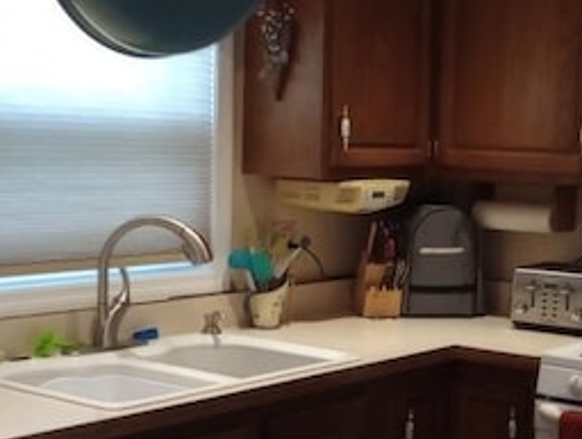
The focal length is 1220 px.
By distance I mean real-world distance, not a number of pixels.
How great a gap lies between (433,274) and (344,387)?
2.79 ft

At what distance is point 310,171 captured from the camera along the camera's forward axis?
354 centimetres

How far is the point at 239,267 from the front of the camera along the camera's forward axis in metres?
3.62

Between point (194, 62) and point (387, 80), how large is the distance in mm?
586

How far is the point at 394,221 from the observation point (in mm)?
3970

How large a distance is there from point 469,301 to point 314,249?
1.72 feet

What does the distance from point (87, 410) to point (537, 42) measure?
1858 mm

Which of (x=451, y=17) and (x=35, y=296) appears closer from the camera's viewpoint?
(x=35, y=296)

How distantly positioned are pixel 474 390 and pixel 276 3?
1.25 metres

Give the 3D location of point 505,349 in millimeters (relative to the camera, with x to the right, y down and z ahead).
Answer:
(597, 360, 3347)

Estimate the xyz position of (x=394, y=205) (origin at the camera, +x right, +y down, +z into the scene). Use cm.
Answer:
(33, -4, 394)

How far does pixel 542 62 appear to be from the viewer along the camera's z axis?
363 centimetres

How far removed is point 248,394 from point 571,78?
1456 mm

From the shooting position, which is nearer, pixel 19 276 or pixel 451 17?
pixel 19 276

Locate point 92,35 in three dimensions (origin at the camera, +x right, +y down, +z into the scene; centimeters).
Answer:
(-17, -15, 106)

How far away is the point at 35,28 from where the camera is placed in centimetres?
145

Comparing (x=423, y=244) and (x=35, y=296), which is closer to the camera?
(x=35, y=296)

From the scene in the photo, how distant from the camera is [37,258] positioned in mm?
3209

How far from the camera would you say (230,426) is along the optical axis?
280cm

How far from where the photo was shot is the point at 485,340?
137 inches

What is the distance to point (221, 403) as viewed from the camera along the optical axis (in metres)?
2.73
